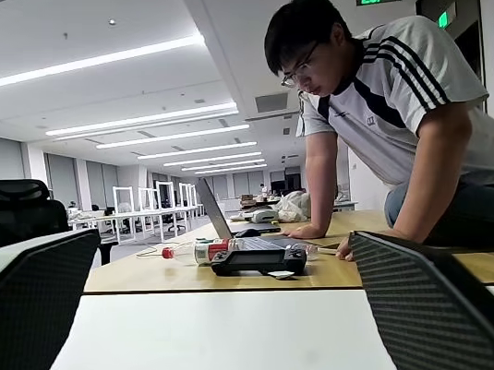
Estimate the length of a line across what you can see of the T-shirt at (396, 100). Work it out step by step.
True span ≈ 51.3 cm
Endpoints: (301, 102), (483, 100)
Span in the image = √((483 - 301)² + (102 - 100)²) = 182 px
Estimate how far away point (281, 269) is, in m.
0.567
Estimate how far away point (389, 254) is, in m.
0.072
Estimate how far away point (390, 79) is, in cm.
74.8
